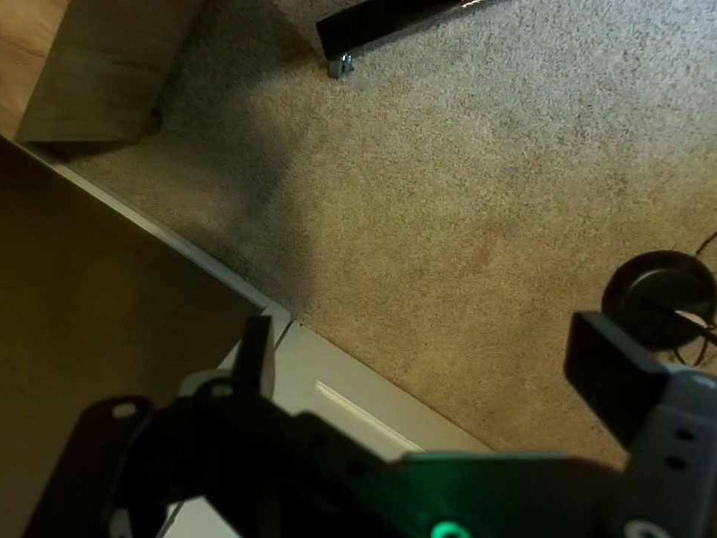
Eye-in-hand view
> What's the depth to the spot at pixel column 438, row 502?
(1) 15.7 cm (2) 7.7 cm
(2)
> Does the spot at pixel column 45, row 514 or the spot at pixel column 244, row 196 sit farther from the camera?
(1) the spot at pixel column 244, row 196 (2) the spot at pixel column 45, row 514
(1)
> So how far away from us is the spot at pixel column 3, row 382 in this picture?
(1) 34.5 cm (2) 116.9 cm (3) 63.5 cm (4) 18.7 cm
(3)
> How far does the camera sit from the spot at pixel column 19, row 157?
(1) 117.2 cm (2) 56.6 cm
(1)
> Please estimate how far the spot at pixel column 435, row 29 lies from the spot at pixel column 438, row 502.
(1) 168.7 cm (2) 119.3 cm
(2)
